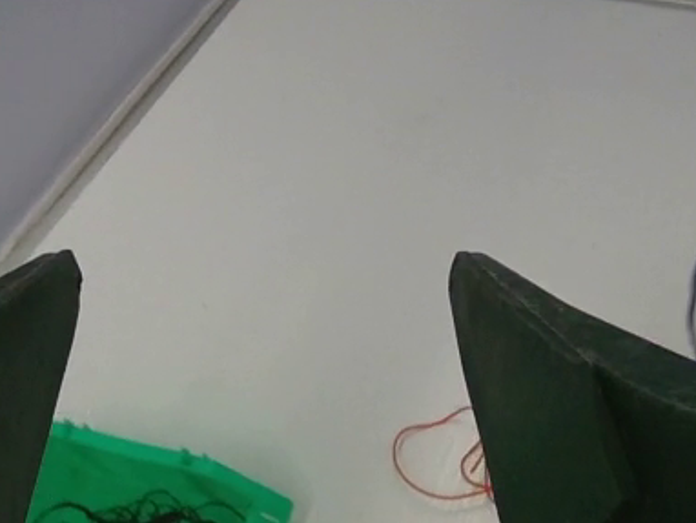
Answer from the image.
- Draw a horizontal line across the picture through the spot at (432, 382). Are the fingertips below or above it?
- above
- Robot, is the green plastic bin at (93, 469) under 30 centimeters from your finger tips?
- no
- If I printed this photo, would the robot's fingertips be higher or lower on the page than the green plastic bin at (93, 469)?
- higher
